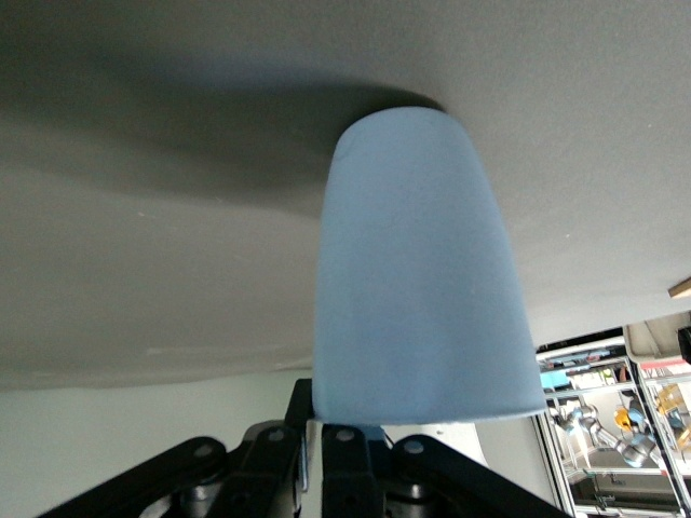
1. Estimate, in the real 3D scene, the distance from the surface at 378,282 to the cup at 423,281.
Around 1.2 cm
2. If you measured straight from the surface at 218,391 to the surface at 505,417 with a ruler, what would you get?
Around 71.3 cm
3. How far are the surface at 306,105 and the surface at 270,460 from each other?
Around 10.5 cm
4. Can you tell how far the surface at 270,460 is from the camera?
Around 10.8 cm
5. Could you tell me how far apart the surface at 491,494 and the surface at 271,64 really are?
Around 12.3 cm
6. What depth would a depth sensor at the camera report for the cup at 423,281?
Around 11.1 cm
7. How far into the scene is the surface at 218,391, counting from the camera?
Around 73.4 cm
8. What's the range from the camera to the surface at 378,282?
Around 11.4 cm
